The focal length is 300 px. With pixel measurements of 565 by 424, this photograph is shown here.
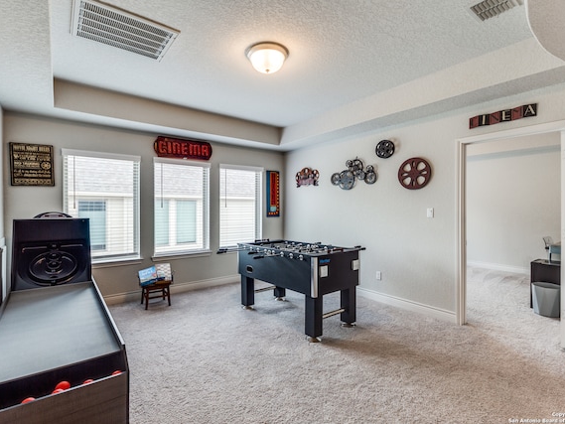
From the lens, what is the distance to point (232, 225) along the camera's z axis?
5231 mm

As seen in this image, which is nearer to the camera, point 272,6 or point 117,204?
point 272,6

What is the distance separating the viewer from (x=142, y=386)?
2.17m

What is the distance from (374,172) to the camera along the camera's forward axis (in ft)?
14.1

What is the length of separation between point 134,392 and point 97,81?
10.1 feet

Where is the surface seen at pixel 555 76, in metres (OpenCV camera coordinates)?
(2.31, -1.14, 2.58)

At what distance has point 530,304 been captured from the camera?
4.02m

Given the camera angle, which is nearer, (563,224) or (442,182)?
(563,224)

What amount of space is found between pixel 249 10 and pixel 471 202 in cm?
672

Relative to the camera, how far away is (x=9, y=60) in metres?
2.13

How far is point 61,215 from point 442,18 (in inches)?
153

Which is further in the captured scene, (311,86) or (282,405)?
(311,86)

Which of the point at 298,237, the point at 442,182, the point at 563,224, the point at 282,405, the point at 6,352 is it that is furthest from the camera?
the point at 298,237

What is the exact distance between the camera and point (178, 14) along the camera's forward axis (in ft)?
6.89

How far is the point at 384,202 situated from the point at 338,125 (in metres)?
1.25

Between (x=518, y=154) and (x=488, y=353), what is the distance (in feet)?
16.6

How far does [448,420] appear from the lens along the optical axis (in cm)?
187

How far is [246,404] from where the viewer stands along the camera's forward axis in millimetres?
1997

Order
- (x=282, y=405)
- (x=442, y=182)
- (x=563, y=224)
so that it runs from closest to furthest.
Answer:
1. (x=282, y=405)
2. (x=563, y=224)
3. (x=442, y=182)

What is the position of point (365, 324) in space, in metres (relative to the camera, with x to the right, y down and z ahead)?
(0.94, 1.27, 3.41)

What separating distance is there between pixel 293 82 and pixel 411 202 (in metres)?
2.10

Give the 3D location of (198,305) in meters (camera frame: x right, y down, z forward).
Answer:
(-1.13, 1.25, 3.97)

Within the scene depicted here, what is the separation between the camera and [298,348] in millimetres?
2799
